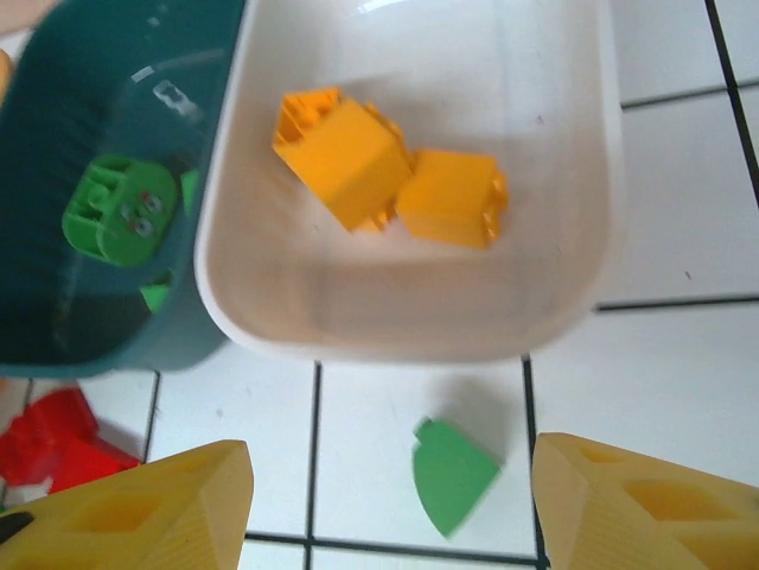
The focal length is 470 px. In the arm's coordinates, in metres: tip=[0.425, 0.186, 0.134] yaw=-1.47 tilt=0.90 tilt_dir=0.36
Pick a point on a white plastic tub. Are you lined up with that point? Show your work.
White plastic tub: at (510, 80)
Spot straight below the gripper: (464, 471)
Offset right in the picture ≈ 0.039 m
Offset up in the picture ≈ 0.192 m
Picture right, in the arm's axes = (cos(yaw), sin(yaw)) = (cos(-1.47), sin(-1.47)) = (0.101, -0.995)
Picture up, in the arm's axes = (-sin(yaw), cos(yaw)) = (0.995, 0.101)
Move = offset right · picture right + offset up · picture up = 0.039 · (0.101, -0.995) + 0.192 · (0.995, 0.101) = (0.195, -0.019) m
New position = tip + move = (0.425, 0.186) + (0.195, -0.019) = (0.620, 0.167) m
Length of the move = √(0.195² + (-0.019)²) = 0.196 m
Lined up (within 0.02 m)? 0.196 ≥ 0.02, so no
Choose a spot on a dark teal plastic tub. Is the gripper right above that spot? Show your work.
Dark teal plastic tub: at (116, 77)
Spot straight below the gripper: (464, 471)
Offset right in the picture ≈ -0.223 m
Offset up in the picture ≈ 0.266 m
Picture right, in the arm's axes = (cos(yaw), sin(yaw)) = (cos(-1.47), sin(-1.47)) = (0.101, -0.995)
Picture up, in the arm's axes = (-sin(yaw), cos(yaw)) = (0.995, 0.101)
Move = offset right · picture right + offset up · picture up = -0.223 · (0.101, -0.995) + 0.266 · (0.995, 0.101) = (0.242, 0.249) m
New position = tip + move = (0.425, 0.186) + (0.242, 0.249) = (0.667, 0.435) m
Length of the move = √(0.242² + 0.249²) = 0.347 m
Lined up (within 0.02 m)? 0.347 ≥ 0.02, so no
